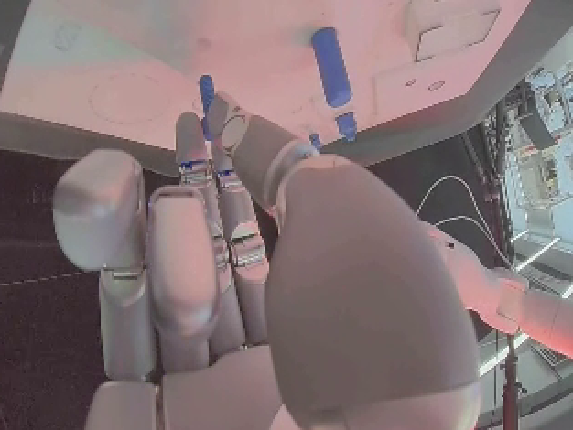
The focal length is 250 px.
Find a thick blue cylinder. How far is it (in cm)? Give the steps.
Pixel: (330, 61)
Edges: (322, 30), (341, 104)
Apparent span = √((341 − 322)² + (104 − 30)²) = 76 px
Actual span ≈ 4.2 cm
Depth = focal length × actual span / apparent span = 250 × 4.2 / 76 = 13.8 cm
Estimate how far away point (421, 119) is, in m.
0.425
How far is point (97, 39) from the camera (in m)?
0.102
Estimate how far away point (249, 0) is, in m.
0.116
